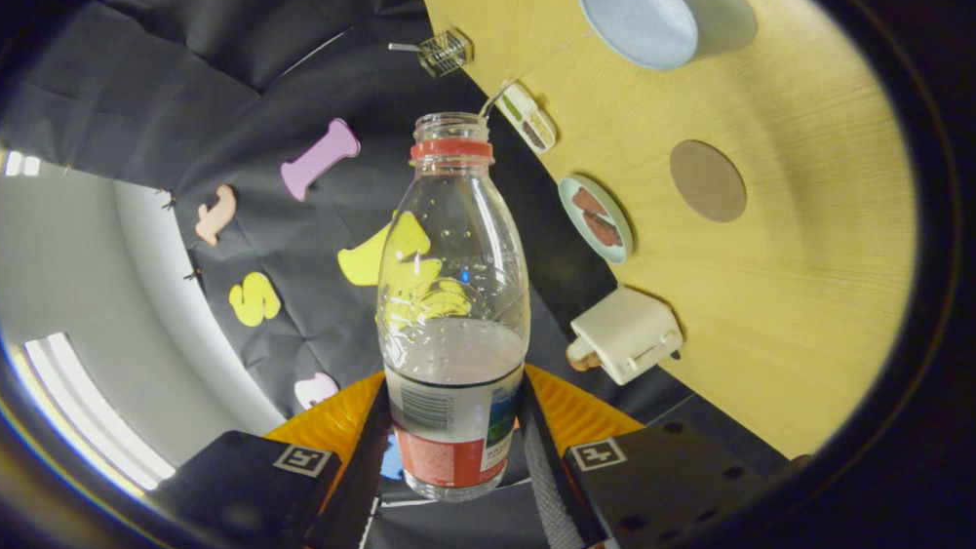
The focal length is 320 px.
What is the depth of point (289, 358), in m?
0.837
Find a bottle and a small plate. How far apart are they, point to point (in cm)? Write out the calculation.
Bottle: pixel (451, 302), depth ≈ 9.9 cm
Small plate: pixel (611, 216), depth ≈ 39.6 cm
Offset in the image plane ≈ 23.2 cm
Depth offset = 39.6 - 9.9 = 29.7 cm
Distance = √(offset in the image plane² + depth offset²) = √(23.2² + 29.7²) = 37.7 cm
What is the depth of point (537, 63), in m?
0.330
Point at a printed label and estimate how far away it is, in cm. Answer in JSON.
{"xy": [451, 419], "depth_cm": 9.6}
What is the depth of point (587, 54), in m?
0.238
